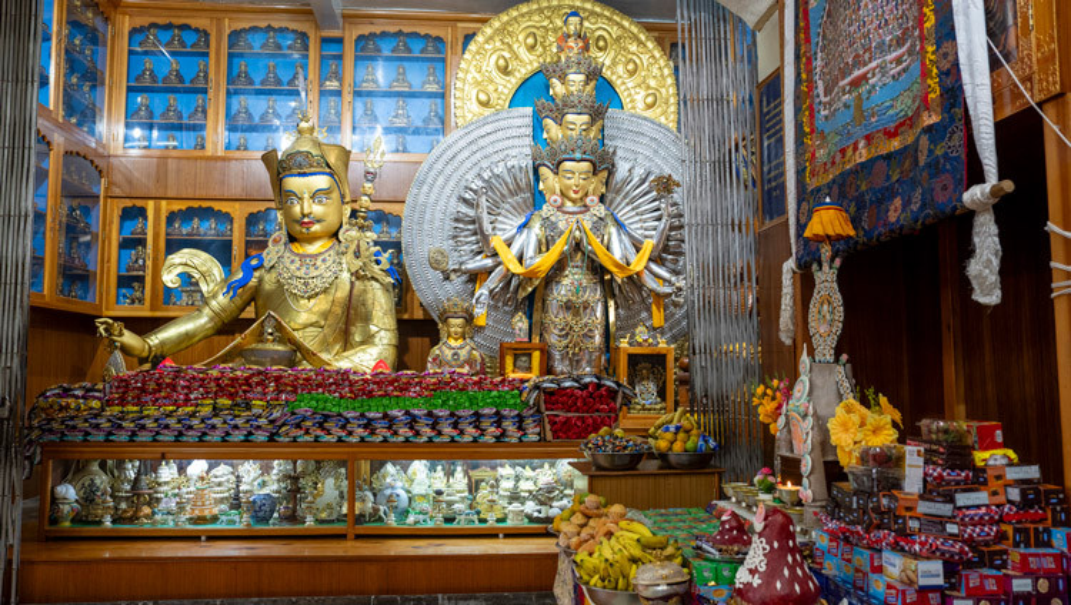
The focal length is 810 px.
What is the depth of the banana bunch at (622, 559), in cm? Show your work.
Edges: (580, 581), (666, 535)
Real span ≈ 27.8 cm
Span in the image = sqrt((666 - 580)^2 + (581 - 535)^2) = 98 px
Depth = focal length * real span / span in the image = 810 * 27.8 / 98 = 229.8 cm
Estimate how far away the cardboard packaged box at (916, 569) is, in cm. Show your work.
Edges: (882, 565), (943, 576)
Real span ≈ 14.4 cm
Span in the image = sqrt((943 - 882)^2 + (576 - 565)^2) = 62 px
Depth = focal length * real span / span in the image = 810 * 14.4 / 62 = 188.1 cm
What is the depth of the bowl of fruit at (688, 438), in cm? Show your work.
Edges: (661, 416), (707, 467)
Real span ≈ 29.4 cm
Span in the image = sqrt((707 - 661)^2 + (467 - 416)^2) = 69 px
Depth = focal length * real span / span in the image = 810 * 29.4 / 69 = 345.1 cm
